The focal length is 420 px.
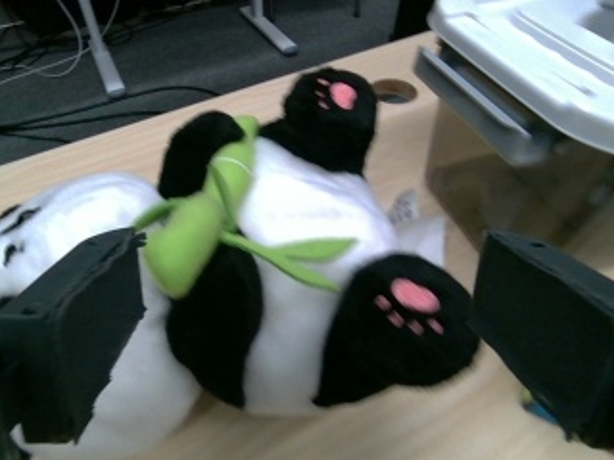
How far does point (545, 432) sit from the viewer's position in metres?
0.223

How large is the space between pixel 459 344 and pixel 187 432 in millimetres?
151

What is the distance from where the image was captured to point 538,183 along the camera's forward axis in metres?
0.233

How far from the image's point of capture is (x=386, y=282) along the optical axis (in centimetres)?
14.2

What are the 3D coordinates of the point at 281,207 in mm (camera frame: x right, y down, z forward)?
(-11, -9, 174)

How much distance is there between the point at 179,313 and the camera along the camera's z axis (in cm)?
15.5

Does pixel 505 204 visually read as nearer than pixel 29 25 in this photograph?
Yes

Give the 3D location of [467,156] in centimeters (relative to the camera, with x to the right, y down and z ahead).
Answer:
(10.3, -4.8, 27.9)

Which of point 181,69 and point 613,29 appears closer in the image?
point 613,29

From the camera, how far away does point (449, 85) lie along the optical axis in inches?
9.00

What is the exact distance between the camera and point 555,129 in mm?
198

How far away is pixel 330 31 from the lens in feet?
6.453

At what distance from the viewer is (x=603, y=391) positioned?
68 millimetres

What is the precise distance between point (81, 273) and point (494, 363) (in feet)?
0.784

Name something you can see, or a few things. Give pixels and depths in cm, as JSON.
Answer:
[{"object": "panda", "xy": [286, 221], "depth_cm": 16.9}]

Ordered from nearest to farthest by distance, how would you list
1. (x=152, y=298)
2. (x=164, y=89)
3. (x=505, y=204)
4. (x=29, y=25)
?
1. (x=152, y=298)
2. (x=505, y=204)
3. (x=164, y=89)
4. (x=29, y=25)

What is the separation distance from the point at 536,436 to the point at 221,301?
0.182 metres

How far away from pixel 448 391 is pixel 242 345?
135mm
